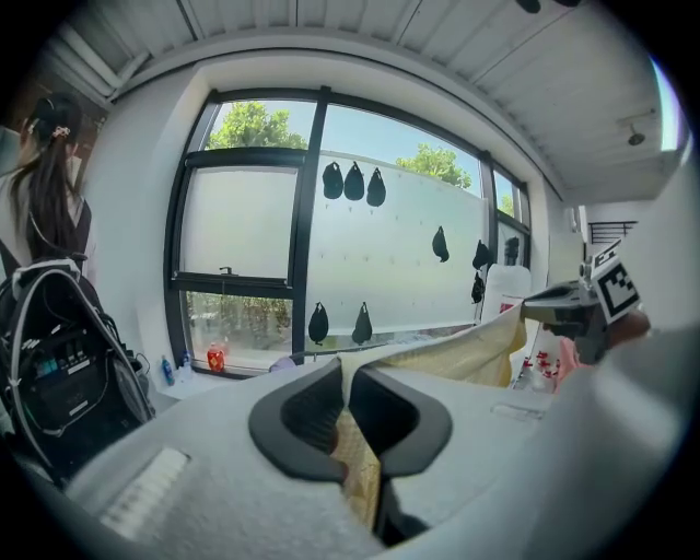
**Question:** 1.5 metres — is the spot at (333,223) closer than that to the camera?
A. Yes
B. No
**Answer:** A

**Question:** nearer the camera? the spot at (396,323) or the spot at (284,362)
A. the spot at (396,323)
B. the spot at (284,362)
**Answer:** B

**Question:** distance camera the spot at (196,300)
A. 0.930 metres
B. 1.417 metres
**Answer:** A

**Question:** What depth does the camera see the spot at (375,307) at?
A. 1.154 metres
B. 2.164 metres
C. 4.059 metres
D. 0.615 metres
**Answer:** A

